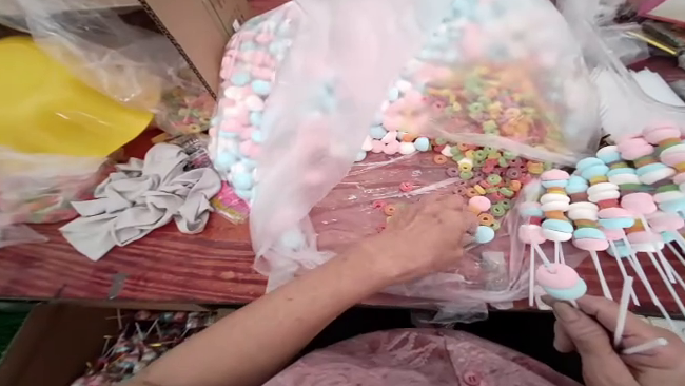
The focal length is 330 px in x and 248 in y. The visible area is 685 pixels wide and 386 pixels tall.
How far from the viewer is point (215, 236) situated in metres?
0.413

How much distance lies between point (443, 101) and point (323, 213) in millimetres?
244

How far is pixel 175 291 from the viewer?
0.395 m

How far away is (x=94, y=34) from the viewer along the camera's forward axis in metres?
0.356

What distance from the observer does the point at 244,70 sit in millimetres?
417

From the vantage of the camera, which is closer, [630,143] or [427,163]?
[630,143]

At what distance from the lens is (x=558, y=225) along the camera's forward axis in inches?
13.13

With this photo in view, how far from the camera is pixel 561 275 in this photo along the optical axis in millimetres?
229

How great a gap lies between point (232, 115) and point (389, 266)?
11.71 inches

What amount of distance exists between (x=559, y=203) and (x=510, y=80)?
215mm

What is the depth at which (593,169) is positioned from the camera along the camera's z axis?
335mm

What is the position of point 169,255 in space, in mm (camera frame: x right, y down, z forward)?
(-193, 90, 412)

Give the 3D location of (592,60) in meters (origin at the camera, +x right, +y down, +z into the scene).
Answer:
(0.340, -0.239, 0.392)

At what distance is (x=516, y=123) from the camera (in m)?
0.368

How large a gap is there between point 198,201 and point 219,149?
86 mm

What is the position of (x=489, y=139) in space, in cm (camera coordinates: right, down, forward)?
(17.4, -8.5, 36.7)

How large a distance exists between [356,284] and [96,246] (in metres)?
0.323

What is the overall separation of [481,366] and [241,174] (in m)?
0.337

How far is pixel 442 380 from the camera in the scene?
0.273m
